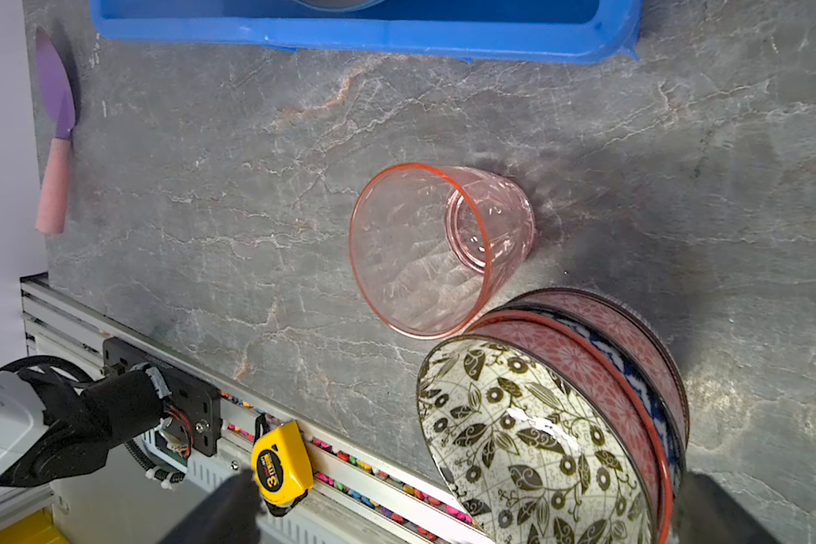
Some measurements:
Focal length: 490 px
Query: If I push the leaf-print bowl at (533,459) from its right side, will it move toward the centre or away from the centre of the photo?
Result: Toward the centre.
Query: In photo terms, if a rope tied to the leaf-print bowl at (533,459) is pulled rightwards, does the leaf-print bowl at (533,459) move toward the centre or away from the centre?
Result: Away from the centre.
